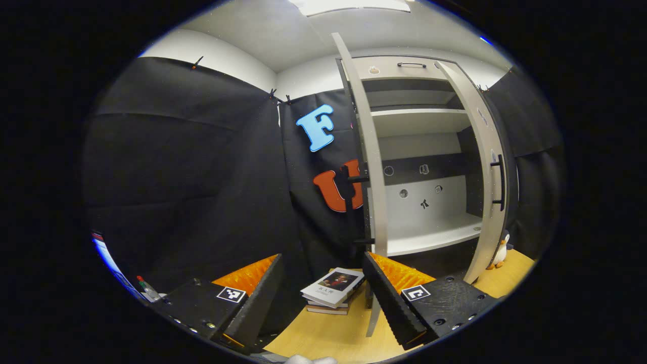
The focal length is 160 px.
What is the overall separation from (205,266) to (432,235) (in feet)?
2.938

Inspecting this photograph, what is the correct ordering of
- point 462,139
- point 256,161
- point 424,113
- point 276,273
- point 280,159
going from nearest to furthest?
1. point 276,273
2. point 424,113
3. point 462,139
4. point 256,161
5. point 280,159

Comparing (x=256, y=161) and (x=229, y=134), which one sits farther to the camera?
(x=256, y=161)

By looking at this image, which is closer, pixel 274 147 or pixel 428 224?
pixel 428 224

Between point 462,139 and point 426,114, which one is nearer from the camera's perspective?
point 426,114

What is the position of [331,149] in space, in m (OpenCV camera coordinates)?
(0.028, -0.261, 1.036)

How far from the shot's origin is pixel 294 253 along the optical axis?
1.027 meters

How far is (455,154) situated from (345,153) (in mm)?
653

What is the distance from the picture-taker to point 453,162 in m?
0.563

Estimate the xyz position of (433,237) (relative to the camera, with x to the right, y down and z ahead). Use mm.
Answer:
(339, 191, 415)

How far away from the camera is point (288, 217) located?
1.036 metres

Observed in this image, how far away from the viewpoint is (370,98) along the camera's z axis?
0.526 meters

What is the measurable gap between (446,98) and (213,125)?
105.2cm

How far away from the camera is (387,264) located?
0.117m

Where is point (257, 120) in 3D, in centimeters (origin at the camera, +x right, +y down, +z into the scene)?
(-40.9, -43.4, 83.3)

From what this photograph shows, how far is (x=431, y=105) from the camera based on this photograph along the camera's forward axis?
55.2cm

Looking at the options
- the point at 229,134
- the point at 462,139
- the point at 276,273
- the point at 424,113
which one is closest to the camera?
the point at 276,273

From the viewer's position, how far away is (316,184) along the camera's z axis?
1.094 m

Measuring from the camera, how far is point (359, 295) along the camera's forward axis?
55.1cm

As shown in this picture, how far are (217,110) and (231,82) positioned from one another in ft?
0.757

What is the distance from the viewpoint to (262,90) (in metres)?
0.845

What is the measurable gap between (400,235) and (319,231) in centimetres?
69.5

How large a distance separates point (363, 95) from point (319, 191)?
954mm
